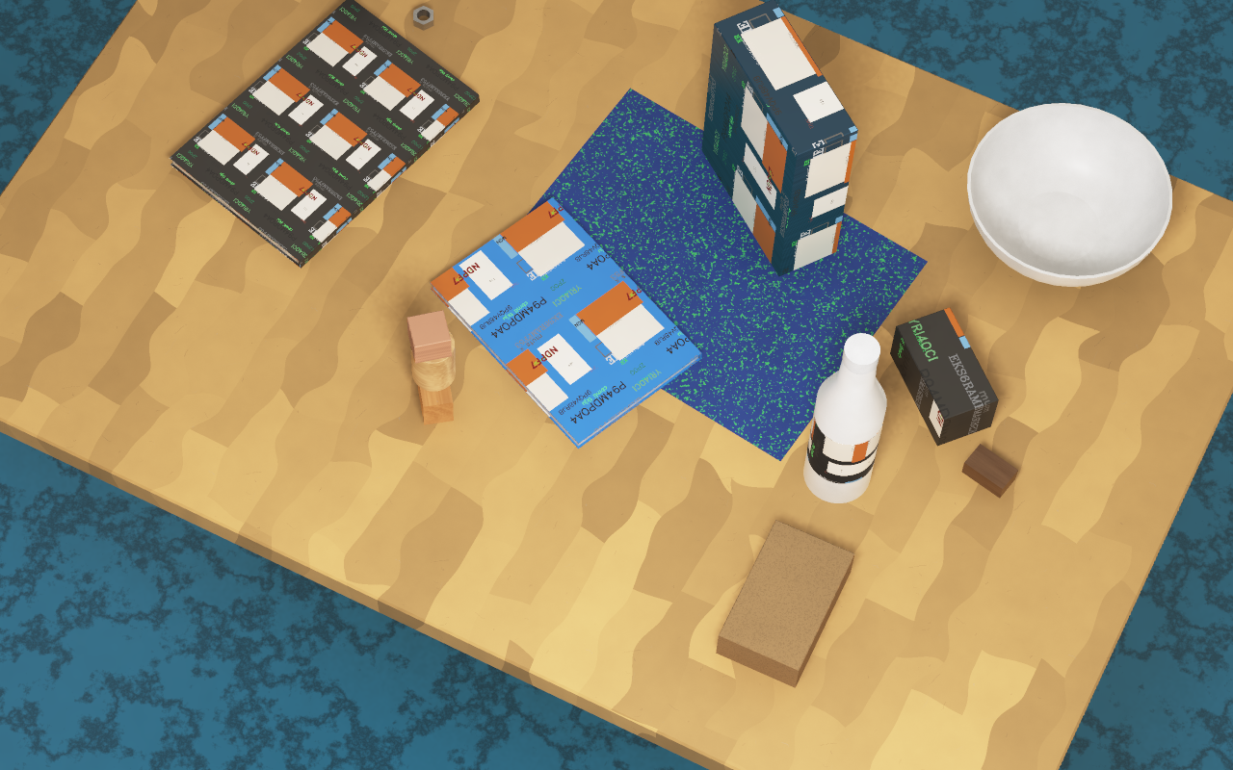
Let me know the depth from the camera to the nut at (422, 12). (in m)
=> 3.02 meters
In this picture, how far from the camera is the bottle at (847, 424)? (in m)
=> 2.67 meters
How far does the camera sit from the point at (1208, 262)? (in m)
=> 2.92 meters
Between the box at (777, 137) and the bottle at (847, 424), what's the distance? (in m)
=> 0.27 meters
